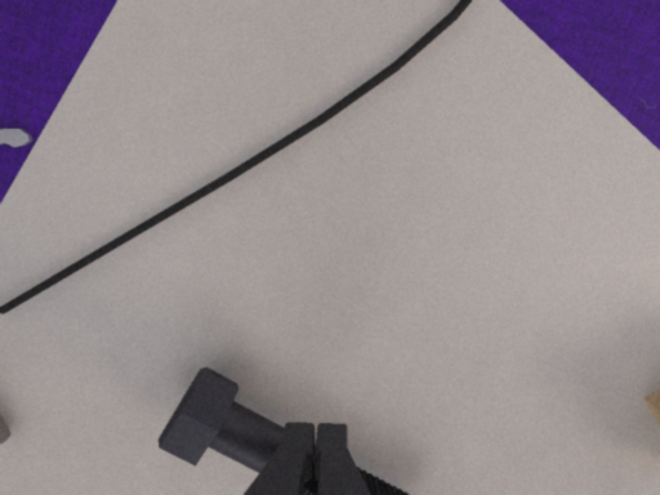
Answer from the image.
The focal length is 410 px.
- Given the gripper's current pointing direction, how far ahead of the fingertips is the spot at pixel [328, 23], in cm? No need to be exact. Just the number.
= 3
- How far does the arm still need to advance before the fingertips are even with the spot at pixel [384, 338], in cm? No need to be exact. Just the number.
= 3
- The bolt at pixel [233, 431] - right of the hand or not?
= no
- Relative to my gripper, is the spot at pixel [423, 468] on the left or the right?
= right
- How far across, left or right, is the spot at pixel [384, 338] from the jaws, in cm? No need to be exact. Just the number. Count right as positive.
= +3
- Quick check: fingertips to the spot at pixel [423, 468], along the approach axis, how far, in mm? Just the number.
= 29
